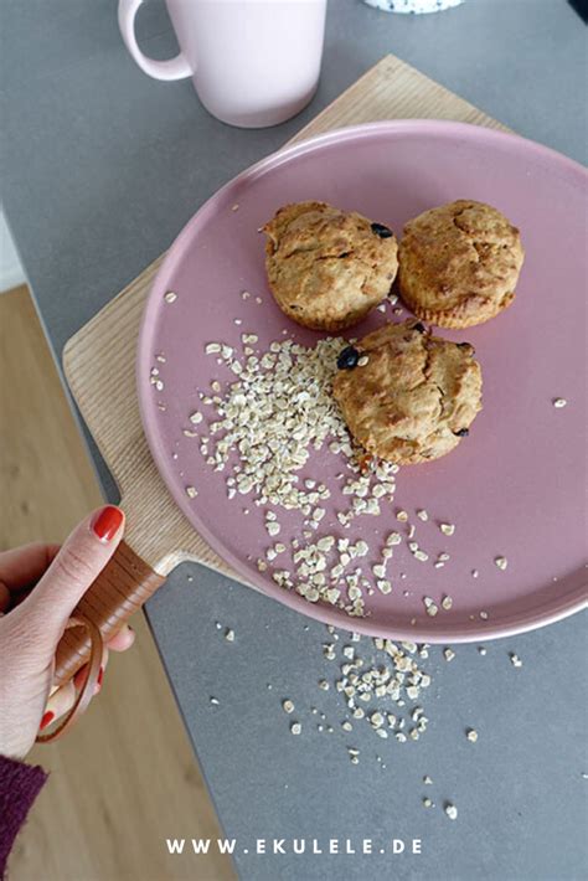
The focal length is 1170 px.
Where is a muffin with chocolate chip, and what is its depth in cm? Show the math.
Position in the image: (408, 392)
Endpoints: (335, 377), (480, 407)
Apparent span = sqrt((480 - 335)^2 + (407 - 377)^2) = 148 px
Actual span: about 7.2 cm
Distance from the camera = focal length * actual span / apparent span = 1170 * 7.2 / 148 = 56.9 cm
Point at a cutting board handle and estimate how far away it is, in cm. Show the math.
Position in the image: (99, 623)
Endpoints: (40, 742), (137, 554)
Apparent span = sqrt((137 - 40)^2 + (742 - 554)^2) = 212 px
Actual span: about 10.0 cm
Distance from the camera = focal length * actual span / apparent span = 1170 * 10.0 / 212 = 55.2 cm
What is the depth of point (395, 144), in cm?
65.3
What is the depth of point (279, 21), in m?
0.601
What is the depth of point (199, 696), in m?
0.560
